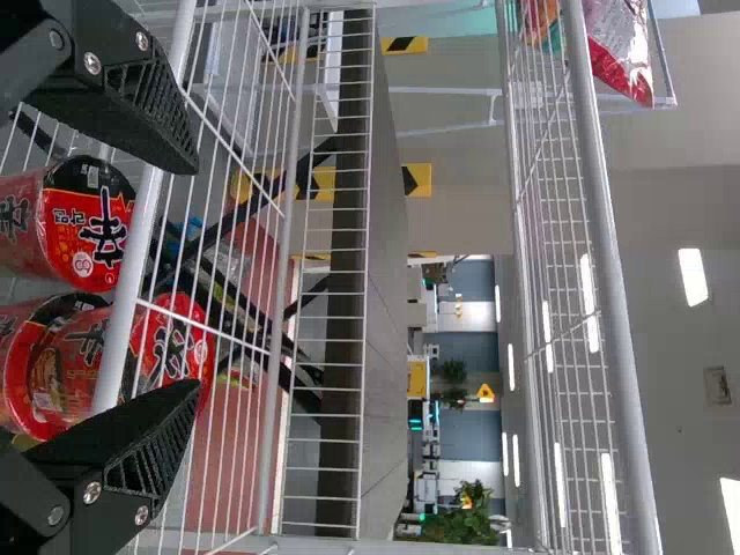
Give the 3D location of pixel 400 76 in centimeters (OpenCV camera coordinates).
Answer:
(10.4, -80.7, 184.7)

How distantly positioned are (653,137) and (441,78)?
2.662ft

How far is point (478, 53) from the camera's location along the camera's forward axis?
1815 mm

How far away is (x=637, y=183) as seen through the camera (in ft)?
5.372

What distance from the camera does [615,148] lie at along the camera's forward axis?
1611 mm

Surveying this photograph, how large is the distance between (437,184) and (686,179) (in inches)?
34.75

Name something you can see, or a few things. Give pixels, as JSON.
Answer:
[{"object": "red-and-white snack bag", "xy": [621, 49]}]

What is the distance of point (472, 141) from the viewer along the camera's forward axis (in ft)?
5.598

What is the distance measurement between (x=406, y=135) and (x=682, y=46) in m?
1.075

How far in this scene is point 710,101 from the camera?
160.6cm

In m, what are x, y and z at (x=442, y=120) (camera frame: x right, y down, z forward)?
(0.259, -0.596, 1.755)

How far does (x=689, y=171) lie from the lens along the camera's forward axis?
157.4 centimetres

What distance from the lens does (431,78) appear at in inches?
71.61

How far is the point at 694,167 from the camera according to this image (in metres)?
1.543
